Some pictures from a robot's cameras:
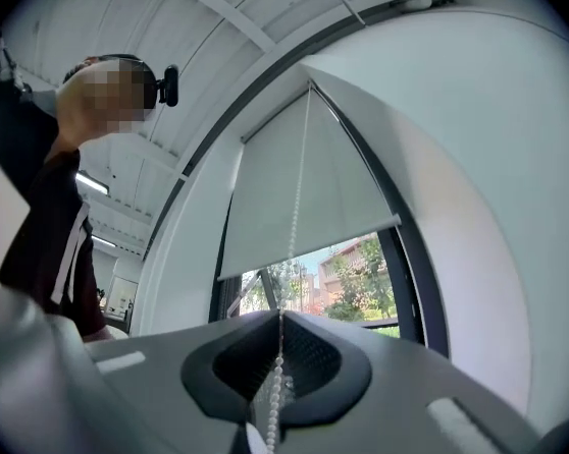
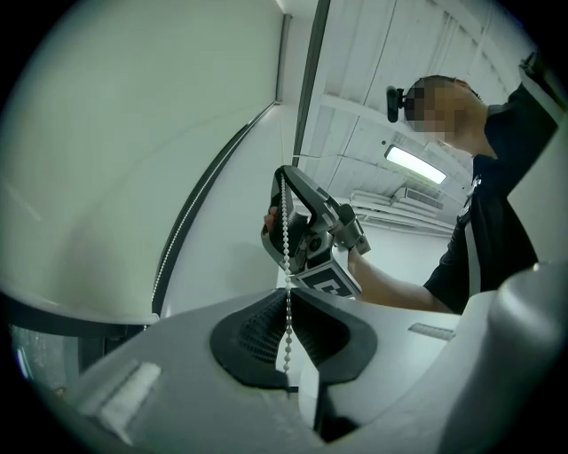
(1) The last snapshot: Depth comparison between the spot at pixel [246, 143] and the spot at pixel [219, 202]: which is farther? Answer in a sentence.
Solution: The more distant is the spot at pixel [246, 143].
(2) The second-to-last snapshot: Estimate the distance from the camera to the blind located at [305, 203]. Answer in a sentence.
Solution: I'd say 508 millimetres.
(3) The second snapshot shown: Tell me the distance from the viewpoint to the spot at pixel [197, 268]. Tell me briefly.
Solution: Around 247 millimetres.
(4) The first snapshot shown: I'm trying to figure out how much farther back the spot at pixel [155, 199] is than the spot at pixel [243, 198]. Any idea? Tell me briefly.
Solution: Estimated 1385 millimetres.
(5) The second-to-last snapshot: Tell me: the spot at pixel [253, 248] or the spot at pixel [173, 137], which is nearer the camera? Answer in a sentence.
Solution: Pretty sure it's the spot at pixel [253, 248].
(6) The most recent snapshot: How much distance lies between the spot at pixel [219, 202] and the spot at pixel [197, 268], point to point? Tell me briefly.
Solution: Around 178 millimetres, point to point.
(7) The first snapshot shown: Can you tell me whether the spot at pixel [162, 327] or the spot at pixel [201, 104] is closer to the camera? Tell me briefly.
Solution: the spot at pixel [162, 327]
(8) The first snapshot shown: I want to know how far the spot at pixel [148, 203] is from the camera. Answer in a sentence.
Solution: It's about 2284 millimetres away.
